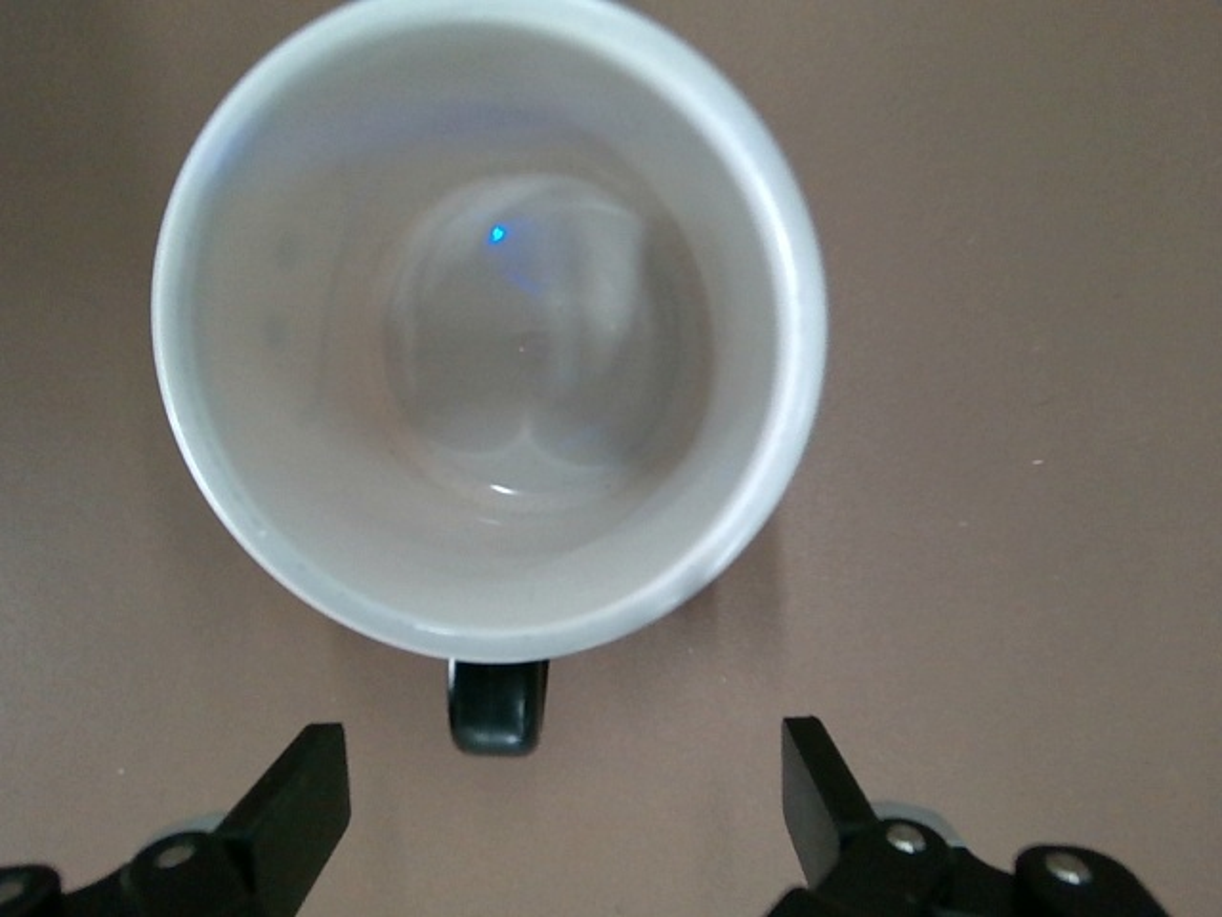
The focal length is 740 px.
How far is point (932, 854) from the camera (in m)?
0.10
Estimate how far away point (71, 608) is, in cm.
19.3
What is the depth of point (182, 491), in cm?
19.0
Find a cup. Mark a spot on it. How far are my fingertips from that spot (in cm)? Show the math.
Where the fingertips would meet: at (566, 730), depth ~ 16.4 cm
Cup: at (489, 333), depth ~ 18.7 cm
Forward = object depth - fingertip depth = 18.7 - 16.4 = 2.3 cm
Right of the fingertips ~ -2.1 cm
Down from the fingertips ~ -9.2 cm
Distance = sqrt(forward**2 + right**2 + down**2) = sqrt(2.3**2 + (-2.1)**2 + (-9.2)**2) = 9.7 cm
